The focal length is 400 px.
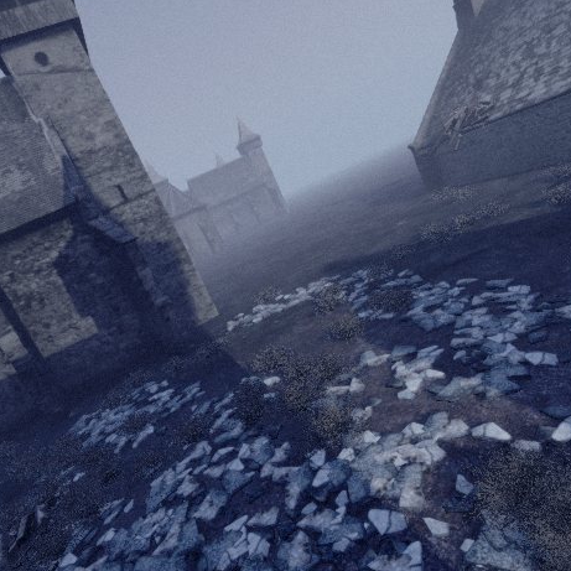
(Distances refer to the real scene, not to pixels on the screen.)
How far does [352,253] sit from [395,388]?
1259 cm

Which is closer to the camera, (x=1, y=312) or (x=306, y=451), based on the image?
(x=306, y=451)

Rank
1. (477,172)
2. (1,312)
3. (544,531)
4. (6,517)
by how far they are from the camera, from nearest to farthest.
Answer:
(544,531)
(6,517)
(1,312)
(477,172)

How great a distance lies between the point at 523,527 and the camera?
388 centimetres

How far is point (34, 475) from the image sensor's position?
31.5ft

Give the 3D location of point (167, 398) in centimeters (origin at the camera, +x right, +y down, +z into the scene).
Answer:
(-348, 332, 1148)

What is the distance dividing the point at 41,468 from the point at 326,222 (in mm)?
29284

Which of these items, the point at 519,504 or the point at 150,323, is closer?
the point at 519,504

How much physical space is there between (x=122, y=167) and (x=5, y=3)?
7123 millimetres

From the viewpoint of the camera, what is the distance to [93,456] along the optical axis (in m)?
9.26

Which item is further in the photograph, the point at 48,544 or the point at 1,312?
the point at 1,312

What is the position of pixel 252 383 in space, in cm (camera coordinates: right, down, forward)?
(-81, 234, 937)

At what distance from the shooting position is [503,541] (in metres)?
3.92

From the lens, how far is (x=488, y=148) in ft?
69.4

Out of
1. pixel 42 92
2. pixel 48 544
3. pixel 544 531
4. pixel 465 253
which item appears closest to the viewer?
pixel 544 531

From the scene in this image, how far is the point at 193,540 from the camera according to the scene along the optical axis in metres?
5.68

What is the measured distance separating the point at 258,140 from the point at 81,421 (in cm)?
7144

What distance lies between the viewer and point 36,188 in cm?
1468

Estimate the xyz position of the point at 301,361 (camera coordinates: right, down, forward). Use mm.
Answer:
(362, 1778, 9272)

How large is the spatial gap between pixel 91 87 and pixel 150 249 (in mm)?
7176

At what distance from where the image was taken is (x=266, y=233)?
52.8 m

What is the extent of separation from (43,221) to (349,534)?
582 inches

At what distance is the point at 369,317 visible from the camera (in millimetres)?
10811
